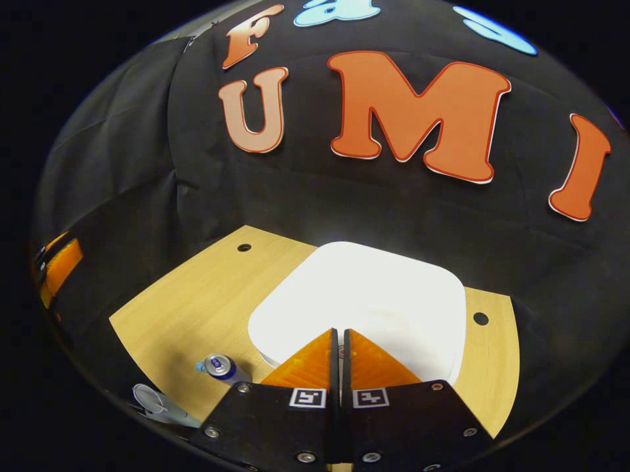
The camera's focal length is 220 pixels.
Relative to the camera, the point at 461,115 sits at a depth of 23.4 cm.
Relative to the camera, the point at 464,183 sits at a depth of 31.3 cm.
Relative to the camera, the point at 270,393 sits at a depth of 6.2 cm.
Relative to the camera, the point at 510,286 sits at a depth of 36.9 cm.
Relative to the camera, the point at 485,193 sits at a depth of 29.7 cm.
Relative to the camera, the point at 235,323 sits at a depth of 44.8 cm.
